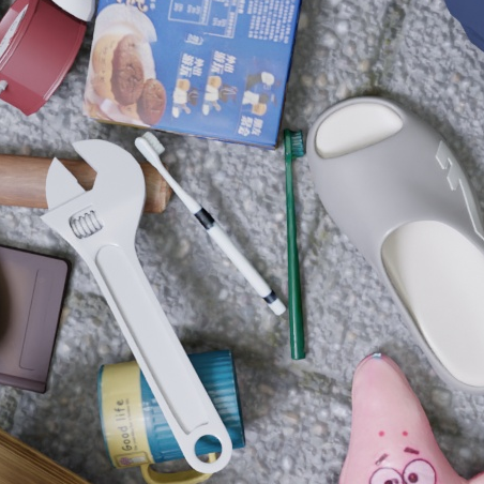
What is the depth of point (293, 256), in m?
0.798
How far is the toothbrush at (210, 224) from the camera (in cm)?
79.3
